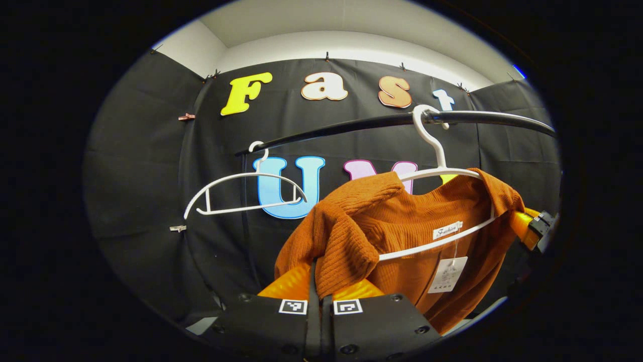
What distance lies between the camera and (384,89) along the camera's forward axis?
683 mm

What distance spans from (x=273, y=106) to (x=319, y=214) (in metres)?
0.773

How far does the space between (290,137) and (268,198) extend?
0.433 m

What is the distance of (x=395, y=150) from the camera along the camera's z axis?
0.664 metres

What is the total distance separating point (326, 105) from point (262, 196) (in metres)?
0.571

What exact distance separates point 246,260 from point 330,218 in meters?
0.823

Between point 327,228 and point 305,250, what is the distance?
0.093 feet

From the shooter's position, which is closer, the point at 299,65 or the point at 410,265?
the point at 410,265

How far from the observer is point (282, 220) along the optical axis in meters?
0.657

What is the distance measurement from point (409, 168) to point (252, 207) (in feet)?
2.137

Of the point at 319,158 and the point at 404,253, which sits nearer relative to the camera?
the point at 404,253

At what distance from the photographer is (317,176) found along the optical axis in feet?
2.179

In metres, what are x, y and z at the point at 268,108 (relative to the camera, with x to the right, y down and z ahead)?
(-0.264, -0.431, 0.696)

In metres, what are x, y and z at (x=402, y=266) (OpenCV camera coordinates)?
(0.090, 0.103, 0.139)

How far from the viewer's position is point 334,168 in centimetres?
67.0

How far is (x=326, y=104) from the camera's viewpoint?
0.697 meters

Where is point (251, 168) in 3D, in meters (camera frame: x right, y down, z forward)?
(-0.315, -0.078, 0.675)

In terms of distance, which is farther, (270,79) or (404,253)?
(270,79)

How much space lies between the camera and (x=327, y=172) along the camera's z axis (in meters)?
0.672

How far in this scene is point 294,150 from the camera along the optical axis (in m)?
0.687

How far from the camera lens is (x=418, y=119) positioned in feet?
0.480
